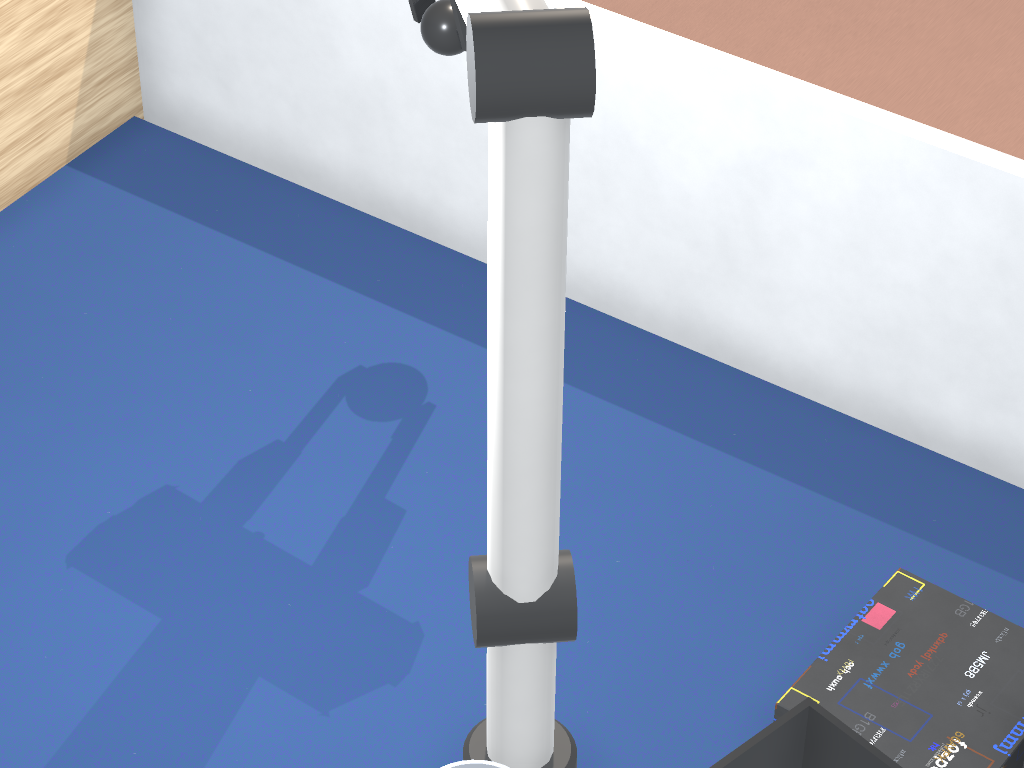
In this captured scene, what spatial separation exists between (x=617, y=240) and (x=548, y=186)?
69.2 centimetres

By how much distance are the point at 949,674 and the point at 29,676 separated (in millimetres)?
625

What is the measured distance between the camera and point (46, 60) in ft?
7.04

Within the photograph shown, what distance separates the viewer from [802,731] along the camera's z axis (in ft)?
5.24

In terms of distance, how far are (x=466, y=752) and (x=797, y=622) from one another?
279 millimetres

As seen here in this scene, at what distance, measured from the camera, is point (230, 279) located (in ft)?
6.89

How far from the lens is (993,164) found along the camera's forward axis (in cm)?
179.8

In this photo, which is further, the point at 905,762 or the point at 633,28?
the point at 633,28

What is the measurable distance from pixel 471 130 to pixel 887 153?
15.08 inches

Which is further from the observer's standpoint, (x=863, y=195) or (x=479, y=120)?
(x=863, y=195)

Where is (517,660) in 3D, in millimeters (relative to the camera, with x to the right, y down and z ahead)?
(3, 171, 1586)

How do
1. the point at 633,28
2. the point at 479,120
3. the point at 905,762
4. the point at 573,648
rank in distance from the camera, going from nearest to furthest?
the point at 479,120 < the point at 905,762 < the point at 573,648 < the point at 633,28

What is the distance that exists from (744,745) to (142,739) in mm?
420

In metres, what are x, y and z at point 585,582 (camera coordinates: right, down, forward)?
(0.053, 0.142, 1.836)

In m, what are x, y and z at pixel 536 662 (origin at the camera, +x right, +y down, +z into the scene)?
(0.015, 0.172, 1.590)

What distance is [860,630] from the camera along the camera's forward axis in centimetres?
174.2

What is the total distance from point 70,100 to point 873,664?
891mm

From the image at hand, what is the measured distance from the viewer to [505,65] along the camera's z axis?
4.277 feet

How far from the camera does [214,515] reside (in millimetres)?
1886

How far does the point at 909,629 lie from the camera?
174.3 centimetres

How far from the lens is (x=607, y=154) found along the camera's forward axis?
200.3 cm

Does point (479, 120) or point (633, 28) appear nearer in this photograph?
point (479, 120)

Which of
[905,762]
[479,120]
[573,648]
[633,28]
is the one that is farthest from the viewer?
[633,28]
